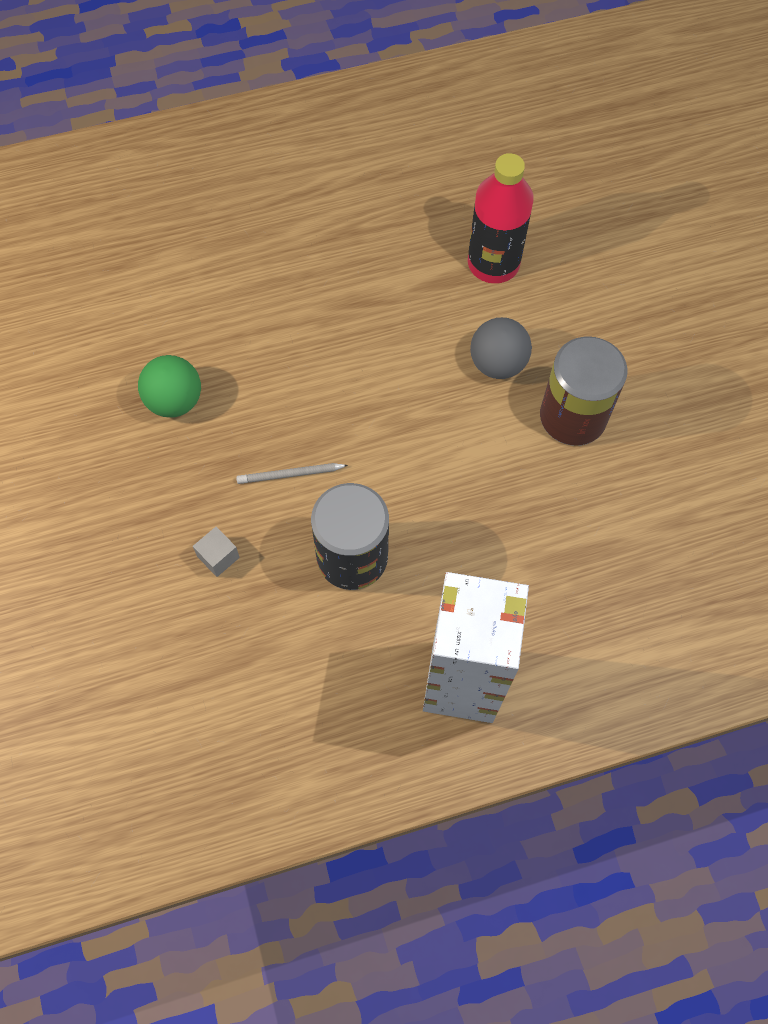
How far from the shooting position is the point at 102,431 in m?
1.185

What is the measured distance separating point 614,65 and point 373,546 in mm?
769

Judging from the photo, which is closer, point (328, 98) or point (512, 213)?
point (512, 213)

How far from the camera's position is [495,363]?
116.5 cm

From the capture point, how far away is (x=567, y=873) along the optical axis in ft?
5.560

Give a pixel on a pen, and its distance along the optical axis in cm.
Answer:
(289,473), 115.8 cm

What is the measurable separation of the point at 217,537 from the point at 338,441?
175 mm

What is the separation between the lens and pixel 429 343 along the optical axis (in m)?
1.230

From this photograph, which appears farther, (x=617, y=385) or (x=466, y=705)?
(x=617, y=385)

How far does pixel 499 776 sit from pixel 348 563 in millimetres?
251

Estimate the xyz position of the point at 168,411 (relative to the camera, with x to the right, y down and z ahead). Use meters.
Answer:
(-0.228, -0.106, 1.152)

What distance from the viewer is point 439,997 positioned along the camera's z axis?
162.6cm

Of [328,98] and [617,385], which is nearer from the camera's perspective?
[617,385]

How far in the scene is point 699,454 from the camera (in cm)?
117.9

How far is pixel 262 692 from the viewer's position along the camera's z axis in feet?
3.528

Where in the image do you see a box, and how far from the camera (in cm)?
(475, 646), 87.7 cm

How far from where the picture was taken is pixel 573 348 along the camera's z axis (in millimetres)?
1102

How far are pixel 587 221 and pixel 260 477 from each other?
0.504 m

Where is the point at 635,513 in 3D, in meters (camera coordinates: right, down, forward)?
(0.266, 0.002, 1.152)
